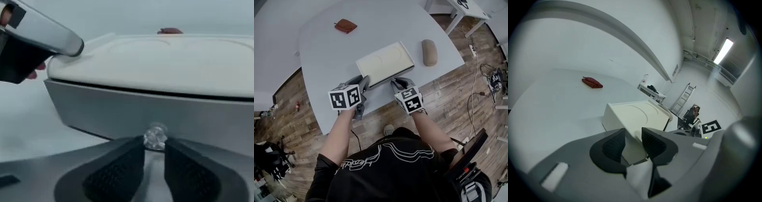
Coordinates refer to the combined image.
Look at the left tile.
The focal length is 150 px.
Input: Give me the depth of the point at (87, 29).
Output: 51.0 in
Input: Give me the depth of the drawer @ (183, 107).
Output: 3.8 in
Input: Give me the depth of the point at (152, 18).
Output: 36.4 in
